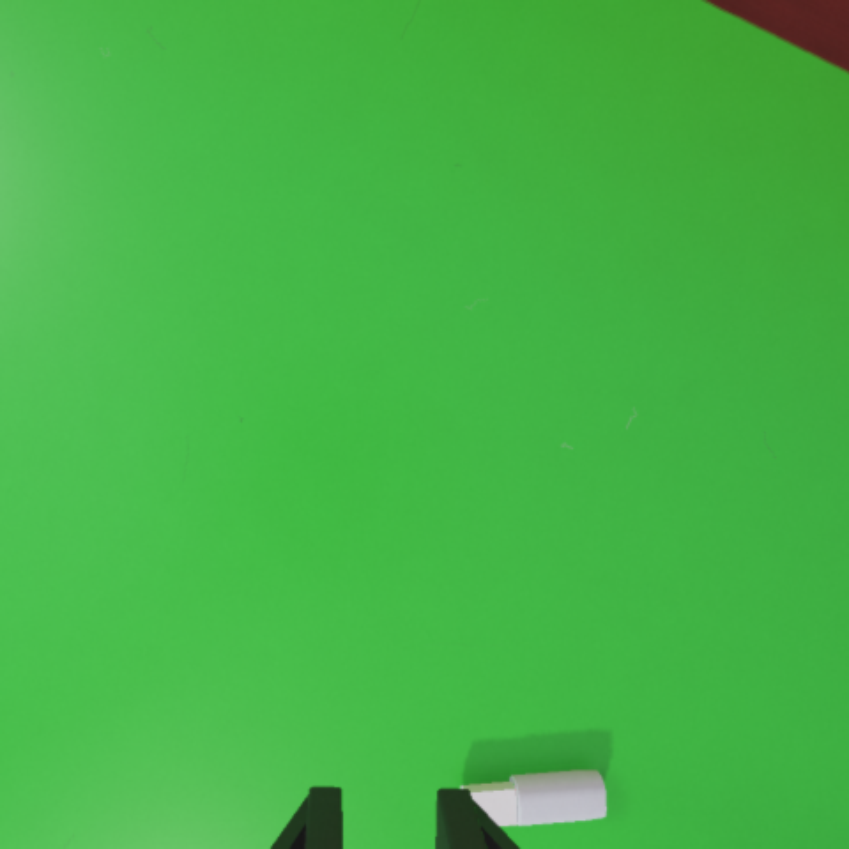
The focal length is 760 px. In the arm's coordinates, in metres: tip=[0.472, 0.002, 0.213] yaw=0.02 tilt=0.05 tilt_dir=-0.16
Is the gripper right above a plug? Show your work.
Plug: at (543, 798)
Where the gripper would land: (346, 598)
Offset right in the image ≈ 0.068 m
Offset up in the image ≈ -0.066 m
Image right, in the arm's axes = (cos(yaw), sin(yaw)) = (cos(0.02), sin(0.02)) = (1.000, 0.020)
Image up, in the arm's axes = (-sin(yaw), cos(yaw)) = (-0.020, 1.000)
Move = offset right × image right + offset up × image up = 0.068 × (1.000, 0.020) + (-0.066) × (-0.020, 1.000) = (0.069, -0.065) m
New position = tip + move = (0.472, 0.002) + (0.069, -0.065) = (0.541, -0.063) m
Length of the move = √(0.069² + (-0.065)²) = 0.095 m
Lined up (within 0.02 m)? 0.095 ≥ 0.02, so no
